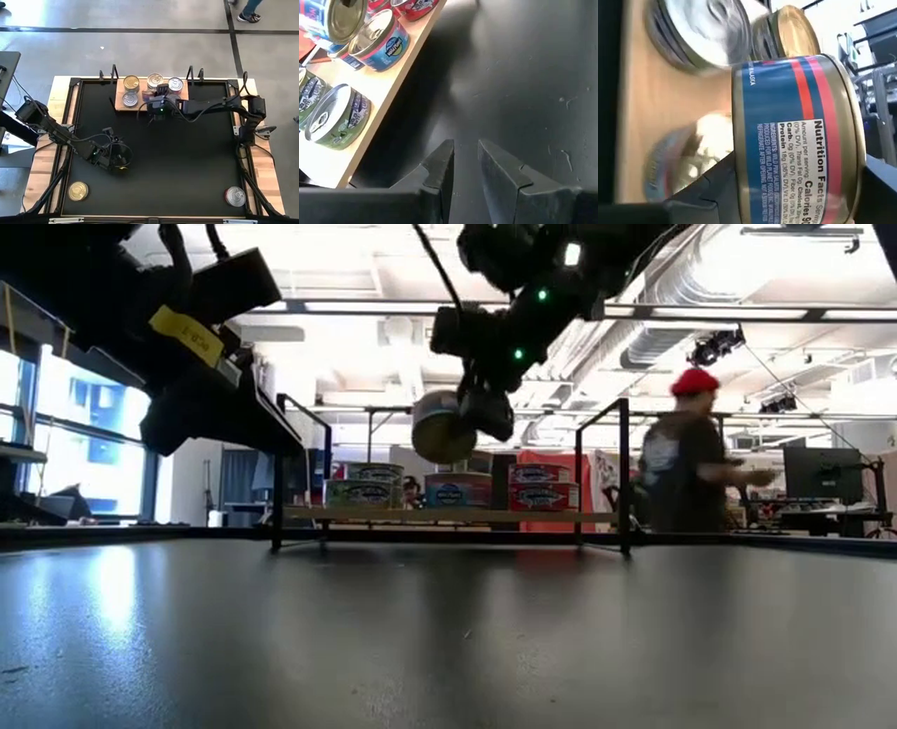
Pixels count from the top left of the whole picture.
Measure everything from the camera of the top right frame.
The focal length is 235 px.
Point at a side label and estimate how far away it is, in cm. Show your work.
Position in the image: (789, 115)
Edge pixels: (746, 146), (826, 142)
Apparent size = sqrt((826 - 746)^2 + (146 - 142)^2) = 80 px
Real size ≈ 2.7 cm
Depth = focal length * real size / apparent size = 235 * 2.7 / 80 = 7.9 cm
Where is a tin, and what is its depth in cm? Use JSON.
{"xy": [792, 136], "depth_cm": 7.9}
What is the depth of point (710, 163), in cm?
14.8
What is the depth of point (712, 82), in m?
0.217
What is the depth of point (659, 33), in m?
0.164
